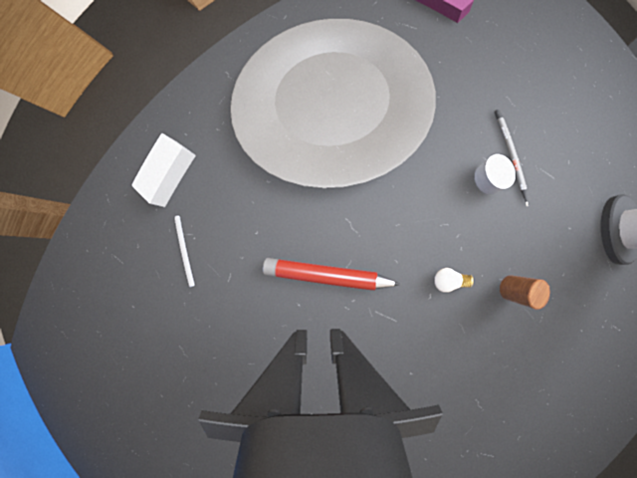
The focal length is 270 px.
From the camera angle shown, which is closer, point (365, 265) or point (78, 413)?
point (365, 265)

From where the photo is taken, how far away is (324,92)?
26.5 centimetres

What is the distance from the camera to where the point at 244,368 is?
26.8 cm

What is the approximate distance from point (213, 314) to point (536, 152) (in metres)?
0.405

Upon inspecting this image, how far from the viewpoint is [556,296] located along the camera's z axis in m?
0.218

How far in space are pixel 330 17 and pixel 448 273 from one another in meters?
0.336

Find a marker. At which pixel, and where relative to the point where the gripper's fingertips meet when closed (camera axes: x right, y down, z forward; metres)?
[326,275], offset (0.008, -0.026, 0.082)

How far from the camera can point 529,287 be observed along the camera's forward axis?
0.179m

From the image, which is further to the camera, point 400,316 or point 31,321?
point 31,321

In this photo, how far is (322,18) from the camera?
0.902 feet

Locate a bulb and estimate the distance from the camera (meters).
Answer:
(452,280), 0.221 meters

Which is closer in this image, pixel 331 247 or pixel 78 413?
pixel 331 247

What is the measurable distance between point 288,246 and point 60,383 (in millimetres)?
596

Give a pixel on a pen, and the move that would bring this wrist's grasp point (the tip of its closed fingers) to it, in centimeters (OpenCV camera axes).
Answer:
(512,153), offset (20.3, -14.8, 6.8)

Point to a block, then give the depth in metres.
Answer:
[162,170], 0.261 metres

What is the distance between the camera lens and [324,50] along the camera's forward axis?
0.874 ft

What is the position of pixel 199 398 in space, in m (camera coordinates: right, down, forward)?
(-0.146, 0.197, 0.275)

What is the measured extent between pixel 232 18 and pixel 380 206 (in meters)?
1.810

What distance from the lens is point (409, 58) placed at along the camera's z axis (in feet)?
0.789

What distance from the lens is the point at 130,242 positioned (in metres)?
0.300

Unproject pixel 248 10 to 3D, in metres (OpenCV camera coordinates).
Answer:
(-0.442, -1.440, 1.265)

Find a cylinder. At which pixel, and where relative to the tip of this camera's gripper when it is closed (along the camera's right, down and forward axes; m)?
[525,291], offset (0.175, -0.014, 0.022)

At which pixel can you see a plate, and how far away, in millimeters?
(332, 103), 263 millimeters
